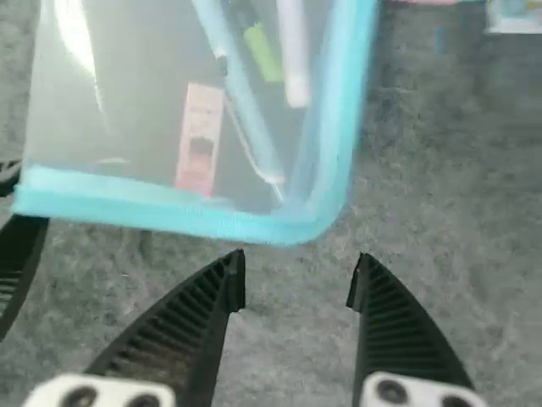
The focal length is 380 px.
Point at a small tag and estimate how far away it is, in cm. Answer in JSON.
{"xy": [204, 105], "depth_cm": 21.3}
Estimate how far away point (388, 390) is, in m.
0.076
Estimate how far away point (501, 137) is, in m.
0.209
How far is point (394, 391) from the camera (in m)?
0.076
